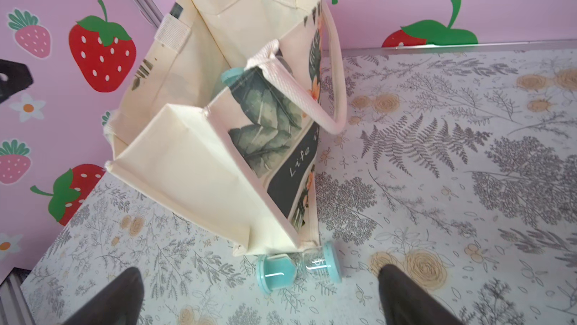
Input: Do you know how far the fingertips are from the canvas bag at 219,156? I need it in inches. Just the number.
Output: 5.2
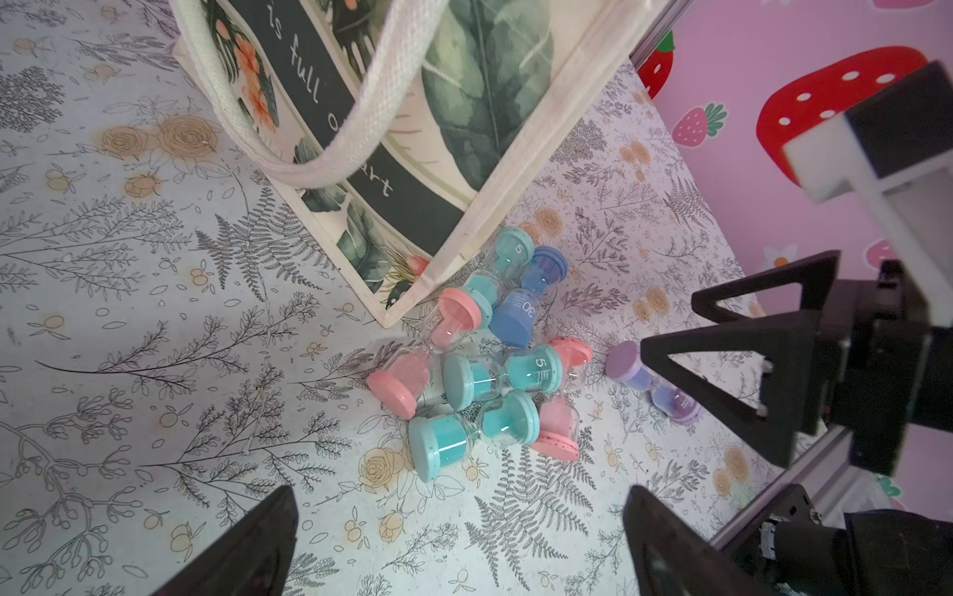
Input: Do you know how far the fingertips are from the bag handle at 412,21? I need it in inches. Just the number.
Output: 5.5
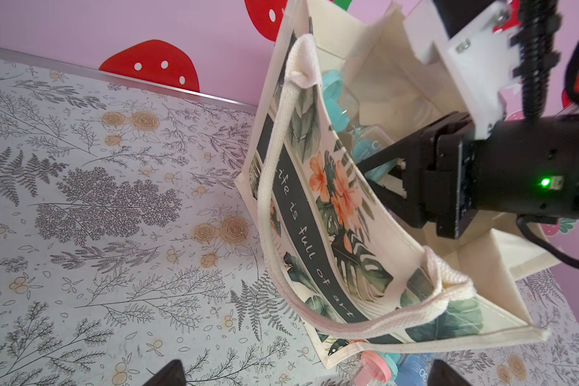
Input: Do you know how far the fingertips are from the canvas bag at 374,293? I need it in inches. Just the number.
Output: 4.2
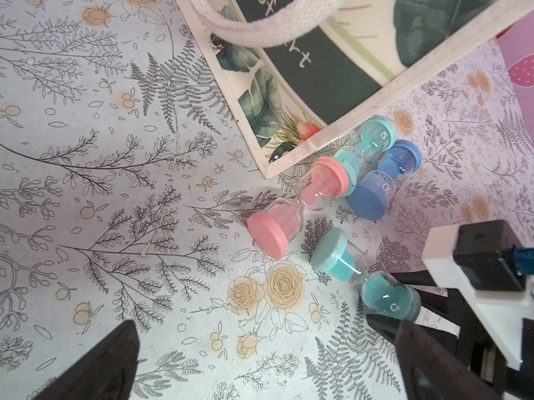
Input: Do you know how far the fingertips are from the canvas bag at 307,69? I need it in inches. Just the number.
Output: 6.4
